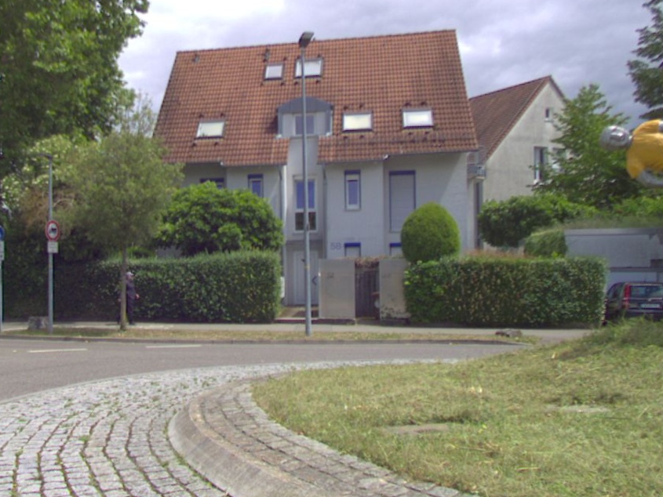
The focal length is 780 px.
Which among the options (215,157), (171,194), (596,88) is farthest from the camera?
(596,88)

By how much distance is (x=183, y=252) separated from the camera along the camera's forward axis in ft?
103

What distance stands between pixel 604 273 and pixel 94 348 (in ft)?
51.6

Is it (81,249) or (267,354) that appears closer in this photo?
(267,354)

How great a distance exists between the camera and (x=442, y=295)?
2559cm

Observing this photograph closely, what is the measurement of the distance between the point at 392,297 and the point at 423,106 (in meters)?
9.37

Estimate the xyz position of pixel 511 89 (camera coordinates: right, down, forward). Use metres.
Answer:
(11.10, -9.85, 53.18)

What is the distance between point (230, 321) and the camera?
26.0 m

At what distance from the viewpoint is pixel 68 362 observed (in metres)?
14.0

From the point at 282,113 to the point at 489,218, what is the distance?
14230mm

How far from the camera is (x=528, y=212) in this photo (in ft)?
132

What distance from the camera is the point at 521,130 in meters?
49.6

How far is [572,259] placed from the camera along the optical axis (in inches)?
1021

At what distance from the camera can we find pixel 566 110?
4823 centimetres

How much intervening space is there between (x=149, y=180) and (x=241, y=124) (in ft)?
37.1

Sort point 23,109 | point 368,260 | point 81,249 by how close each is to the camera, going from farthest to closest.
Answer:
1. point 23,109
2. point 368,260
3. point 81,249

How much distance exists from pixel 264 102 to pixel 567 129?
20.2 meters

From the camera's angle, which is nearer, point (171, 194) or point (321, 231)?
point (171, 194)

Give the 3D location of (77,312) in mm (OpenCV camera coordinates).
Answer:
(-8832, 2167, 26299)

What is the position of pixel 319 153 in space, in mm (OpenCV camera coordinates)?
(-498, -3546, 30445)

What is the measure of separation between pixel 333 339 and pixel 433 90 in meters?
14.9

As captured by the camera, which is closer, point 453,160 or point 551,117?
point 453,160

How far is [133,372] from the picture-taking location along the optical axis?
12.4 meters
